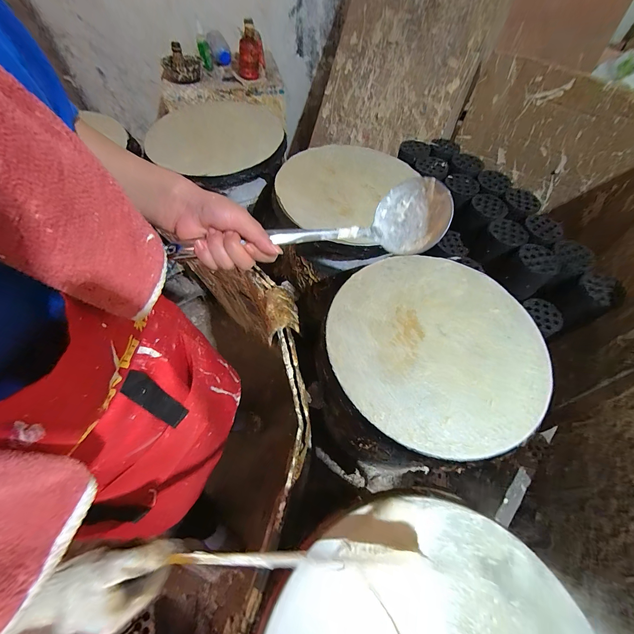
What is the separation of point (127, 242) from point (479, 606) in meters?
0.513

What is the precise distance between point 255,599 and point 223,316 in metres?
1.167

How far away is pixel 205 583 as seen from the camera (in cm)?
101.1

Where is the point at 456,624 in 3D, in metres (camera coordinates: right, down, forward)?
(0.154, 0.339, 0.321)

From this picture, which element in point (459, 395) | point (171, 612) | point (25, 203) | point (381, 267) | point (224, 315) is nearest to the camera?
point (25, 203)

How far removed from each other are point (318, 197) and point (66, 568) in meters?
0.738

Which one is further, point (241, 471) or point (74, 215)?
point (241, 471)

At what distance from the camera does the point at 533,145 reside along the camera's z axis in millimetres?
1093

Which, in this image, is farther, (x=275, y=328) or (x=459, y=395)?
(x=275, y=328)

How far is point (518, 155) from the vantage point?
1.129 meters

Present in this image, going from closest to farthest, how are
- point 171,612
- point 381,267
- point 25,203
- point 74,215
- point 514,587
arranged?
point 25,203
point 74,215
point 514,587
point 381,267
point 171,612

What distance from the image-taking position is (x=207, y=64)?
3.614 feet

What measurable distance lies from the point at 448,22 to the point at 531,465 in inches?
68.13

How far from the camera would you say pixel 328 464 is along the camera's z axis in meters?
1.196

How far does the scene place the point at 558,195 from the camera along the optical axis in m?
1.168

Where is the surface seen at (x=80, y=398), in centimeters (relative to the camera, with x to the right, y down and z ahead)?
(-18.6, 6.3, 22.8)

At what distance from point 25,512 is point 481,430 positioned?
0.509m

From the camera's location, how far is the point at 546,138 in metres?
1.056

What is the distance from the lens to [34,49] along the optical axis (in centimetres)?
22.1

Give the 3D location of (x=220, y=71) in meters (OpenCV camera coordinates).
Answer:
(-0.359, -0.917, 1.088)

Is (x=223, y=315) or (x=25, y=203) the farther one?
(x=223, y=315)

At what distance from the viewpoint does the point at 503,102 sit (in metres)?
1.053

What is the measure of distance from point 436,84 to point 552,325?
954mm
